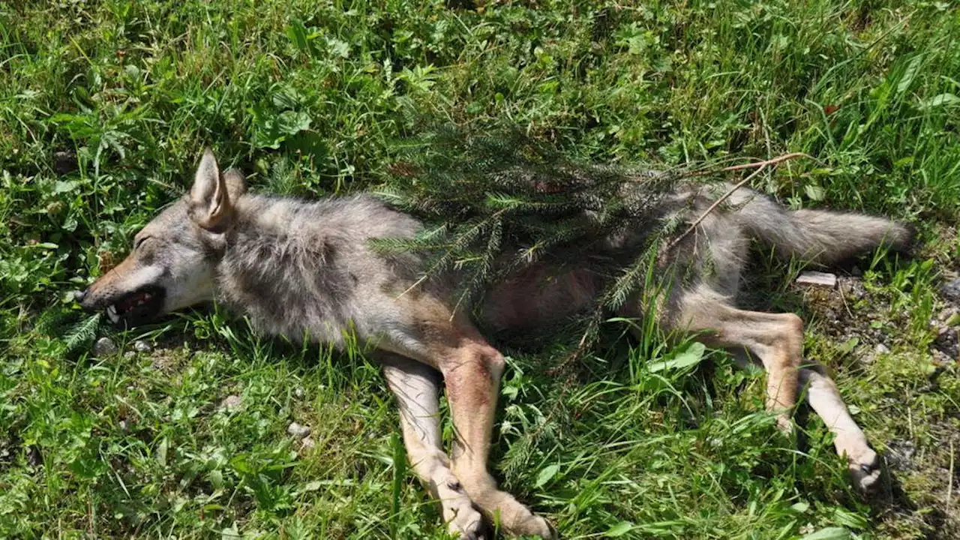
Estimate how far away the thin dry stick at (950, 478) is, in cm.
452.3
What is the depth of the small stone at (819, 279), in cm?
528.9
